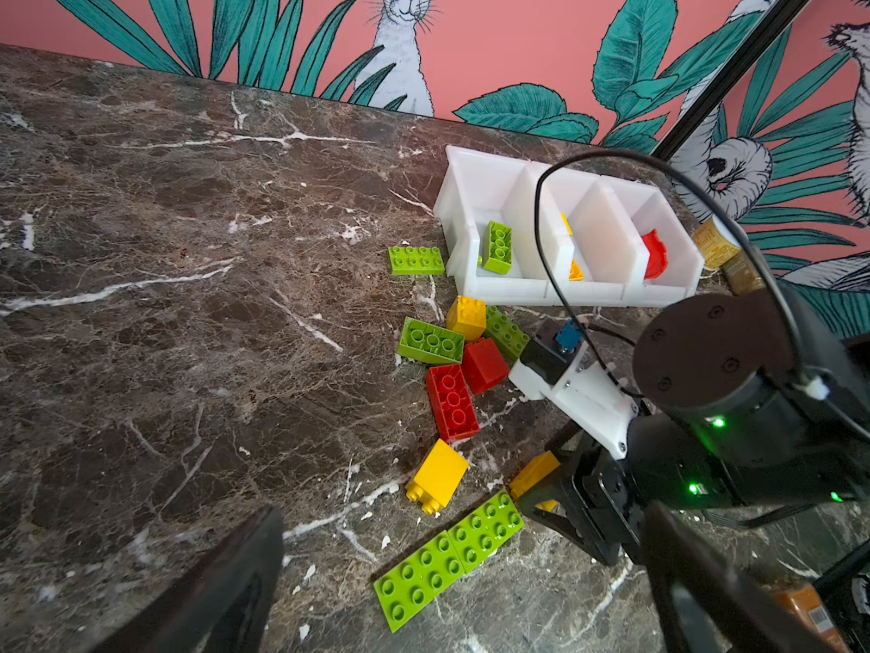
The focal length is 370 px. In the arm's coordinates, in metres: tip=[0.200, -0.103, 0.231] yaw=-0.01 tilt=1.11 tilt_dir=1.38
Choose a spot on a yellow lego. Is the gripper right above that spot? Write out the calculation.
Yellow lego: at (434, 484)
Spot straight below the gripper: (350, 569)
Offset right in the image ≈ 0.051 m
Offset up in the image ≈ 0.052 m
Image right, in the arm's axes = (cos(yaw), sin(yaw)) = (cos(-0.01), sin(-0.01)) = (1.000, -0.010)
Image up, in the arm's axes = (-sin(yaw), cos(yaw)) = (0.010, 1.000)
Move = offset right × image right + offset up × image up = 0.051 × (1.000, -0.010) + 0.052 × (0.010, 1.000) = (0.052, 0.051) m
Goal = tip + move = (0.200, -0.103) + (0.052, 0.051) = (0.252, -0.052) m
Distance to move = √(0.052² + 0.051²) = 0.073 m
Lined up (within 0.02 m)? 0.073 ≥ 0.02, so no
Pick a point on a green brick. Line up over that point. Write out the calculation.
Green brick: at (434, 345)
Spot straight below the gripper: (350, 569)
Offset right in the image ≈ 0.054 m
Offset up in the image ≈ 0.179 m
Image right, in the arm's axes = (cos(yaw), sin(yaw)) = (cos(-0.01), sin(-0.01)) = (1.000, -0.010)
Image up, in the arm's axes = (-sin(yaw), cos(yaw)) = (0.010, 1.000)
Move = offset right × image right + offset up × image up = 0.054 × (1.000, -0.010) + 0.179 × (0.010, 1.000) = (0.056, 0.178) m
Goal = tip + move = (0.200, -0.103) + (0.056, 0.178) = (0.256, 0.075) m
Distance to move = √(0.056² + 0.178²) = 0.187 m
Lined up to begin with (within 0.02 m)? 0.187 ≥ 0.02, so no
